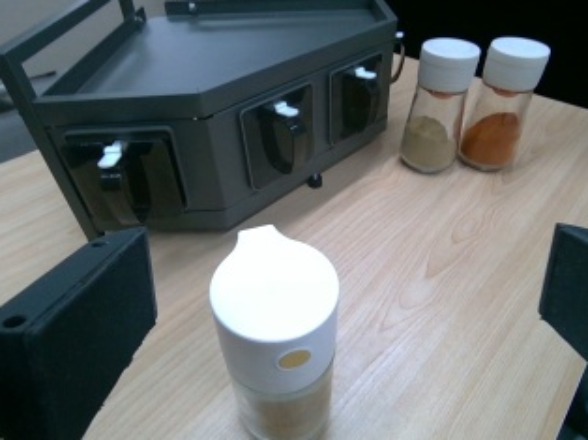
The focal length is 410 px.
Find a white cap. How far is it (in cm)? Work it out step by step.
Position in the image: (274, 285)
Endpoints: (212, 308), (336, 308)
Apparent span = 336 - 212 = 124 px
True span: about 6.7 cm
Distance from the camera = focal length * true span / apparent span = 410 * 6.7 / 124 = 22.2 cm
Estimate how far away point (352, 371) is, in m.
0.308
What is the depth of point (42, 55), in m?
1.496
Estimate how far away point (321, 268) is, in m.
0.239
